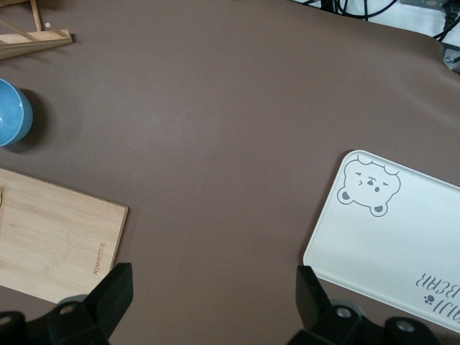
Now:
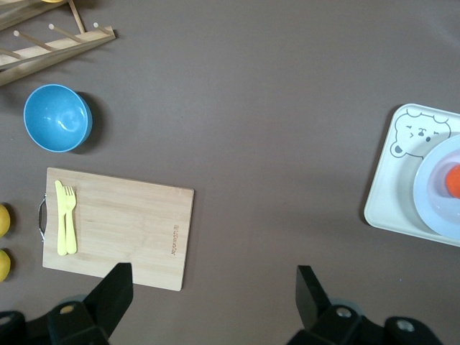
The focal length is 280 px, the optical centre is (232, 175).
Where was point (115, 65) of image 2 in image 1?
[67, 68]
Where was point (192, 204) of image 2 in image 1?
[124, 222]
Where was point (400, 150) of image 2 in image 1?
[347, 197]
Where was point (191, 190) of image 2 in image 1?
[124, 208]
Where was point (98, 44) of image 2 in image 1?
[54, 45]
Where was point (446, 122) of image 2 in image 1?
[397, 174]
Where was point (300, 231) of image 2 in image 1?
[234, 269]
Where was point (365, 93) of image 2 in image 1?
[317, 133]
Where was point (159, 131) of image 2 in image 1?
[102, 142]
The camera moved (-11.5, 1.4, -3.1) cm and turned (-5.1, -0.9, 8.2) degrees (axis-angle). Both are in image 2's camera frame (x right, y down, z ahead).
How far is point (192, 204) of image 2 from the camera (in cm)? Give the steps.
Match in image 1: (124, 222)
Lens distortion: small
Corrected for the turn = (124, 222) rotated by (5.1, 0.9, -8.2) degrees = (136, 211)
Parallax in x = 136 - 192 = -56 px
Pixels from centre = 136 - 232 = -96 px
Depth = (focal length * move right - pixels from centre * move ahead) / parallax = (280 * (-11.5) - (-96) * (-3.1)) / (-56) = (-3220 - 297.6) / (-56) = -3517.6 / (-56) = 62.8 cm
